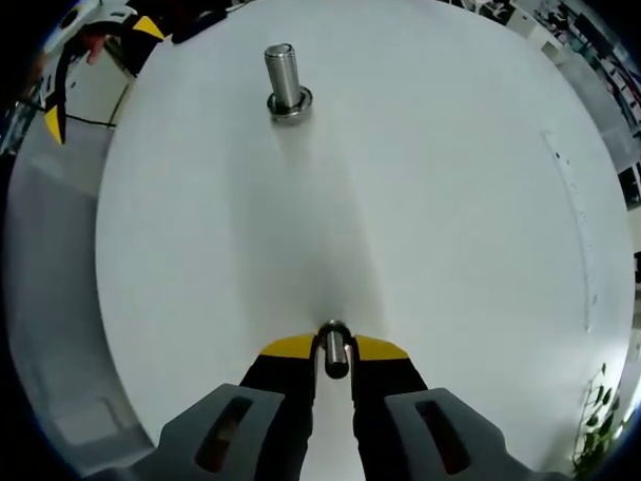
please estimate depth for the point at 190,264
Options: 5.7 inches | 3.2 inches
5.7 inches
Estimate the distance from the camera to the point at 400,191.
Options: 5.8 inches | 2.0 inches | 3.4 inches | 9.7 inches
5.8 inches
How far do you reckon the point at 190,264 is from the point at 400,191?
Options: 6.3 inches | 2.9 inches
6.3 inches
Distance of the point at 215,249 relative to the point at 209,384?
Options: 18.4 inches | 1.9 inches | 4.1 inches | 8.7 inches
4.1 inches
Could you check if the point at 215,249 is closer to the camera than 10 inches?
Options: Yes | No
Yes
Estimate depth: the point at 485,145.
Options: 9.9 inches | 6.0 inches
6.0 inches
